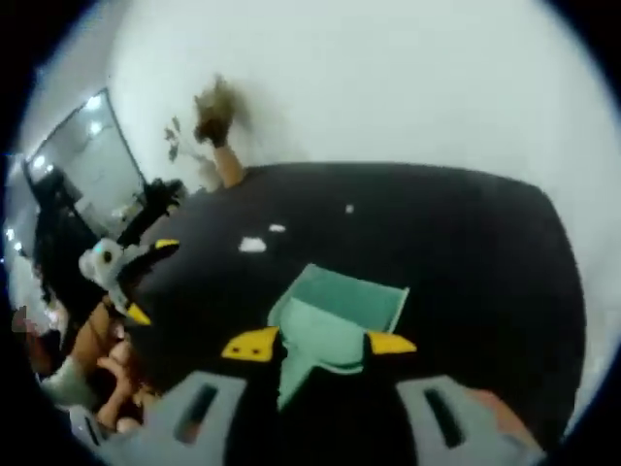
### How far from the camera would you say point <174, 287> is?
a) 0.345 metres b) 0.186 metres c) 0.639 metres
a)

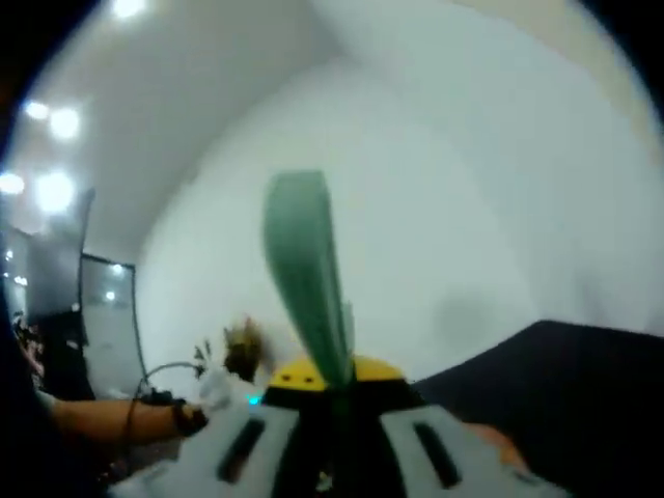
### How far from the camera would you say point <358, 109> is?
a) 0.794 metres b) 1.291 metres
a)

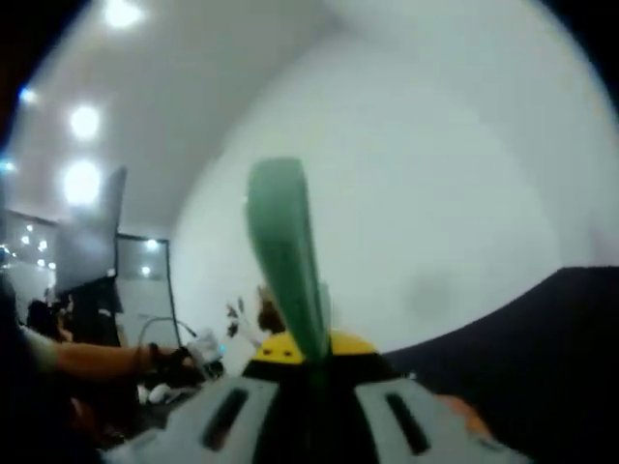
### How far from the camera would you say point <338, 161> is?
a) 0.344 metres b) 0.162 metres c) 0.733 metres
c)

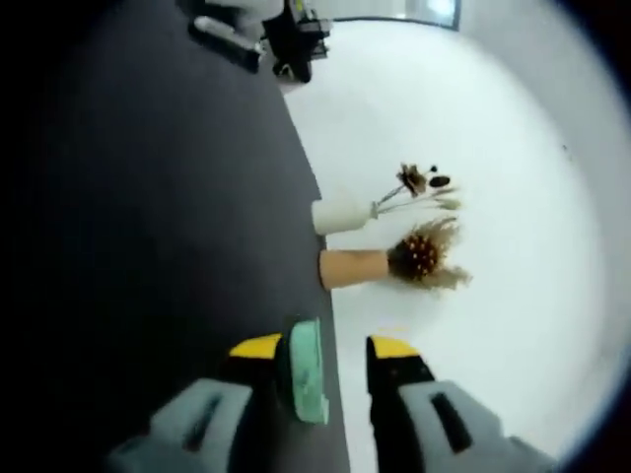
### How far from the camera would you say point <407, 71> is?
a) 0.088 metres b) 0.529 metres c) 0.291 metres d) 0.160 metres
b)

